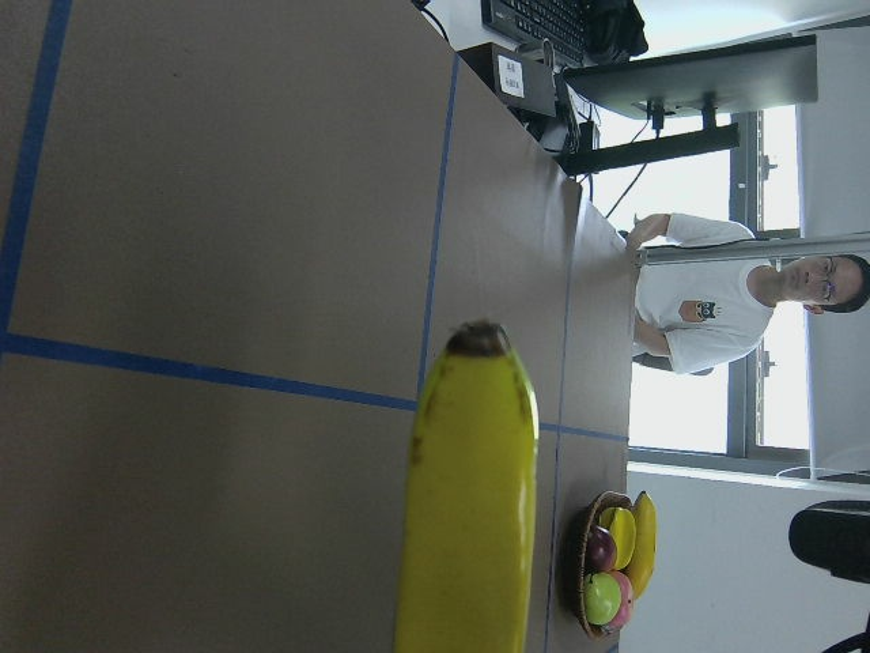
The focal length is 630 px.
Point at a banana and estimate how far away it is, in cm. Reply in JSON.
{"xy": [642, 565], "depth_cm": 106.2}
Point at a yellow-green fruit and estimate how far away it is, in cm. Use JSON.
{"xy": [617, 520], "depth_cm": 103.9}
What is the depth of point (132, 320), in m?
0.379
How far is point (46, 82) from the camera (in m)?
0.337
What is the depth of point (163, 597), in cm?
39.6
